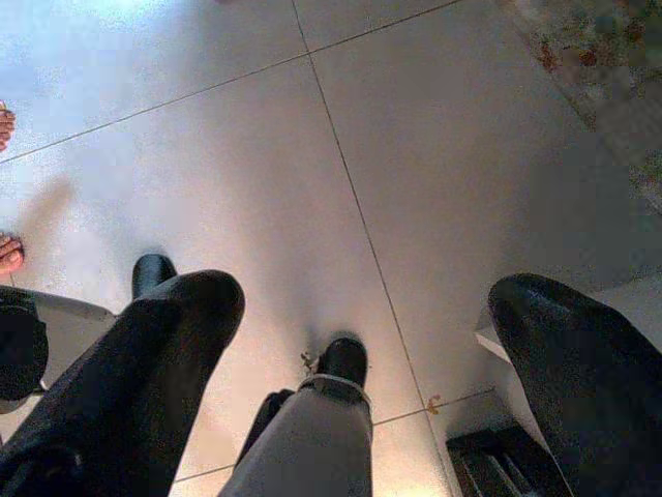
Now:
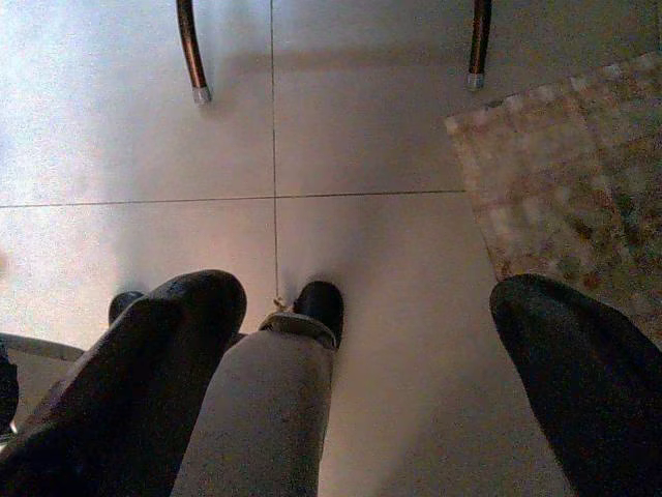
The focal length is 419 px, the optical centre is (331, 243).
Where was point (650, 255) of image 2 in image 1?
out of view
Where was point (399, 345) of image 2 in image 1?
[467, 148]
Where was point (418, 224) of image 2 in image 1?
[448, 34]
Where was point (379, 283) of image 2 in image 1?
[428, 98]
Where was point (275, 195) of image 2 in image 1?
[308, 51]
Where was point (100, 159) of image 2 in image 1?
[139, 73]
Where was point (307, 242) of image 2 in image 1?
[350, 82]
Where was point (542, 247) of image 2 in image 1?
[574, 19]
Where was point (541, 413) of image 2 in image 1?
on the gripper
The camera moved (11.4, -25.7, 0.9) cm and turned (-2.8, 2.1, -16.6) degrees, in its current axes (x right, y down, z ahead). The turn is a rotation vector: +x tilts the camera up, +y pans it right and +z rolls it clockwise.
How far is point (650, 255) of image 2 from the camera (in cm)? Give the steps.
Same point in image 1: out of view, so can't triangulate
Depth ≈ 60.8 cm
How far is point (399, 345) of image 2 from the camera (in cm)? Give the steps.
Same point in image 1: (467, 148)
Lens distortion: small
With the camera's turn undone = (467, 148) rotated by (2.8, -2.1, 16.6) degrees = (476, 169)
Parallax in y = 169 - 345 = -176 px
Pixels from centre = 169 - 243 = -74 px
Depth = (focal length * move down - pixels from centre * move ahead) / parallax = (419 * (-25.7) - (-74) * 0.9) / (-176) = (-10768.3 - (-66.6)) / (-176) = -10701.7 / (-176) = 60.8 cm
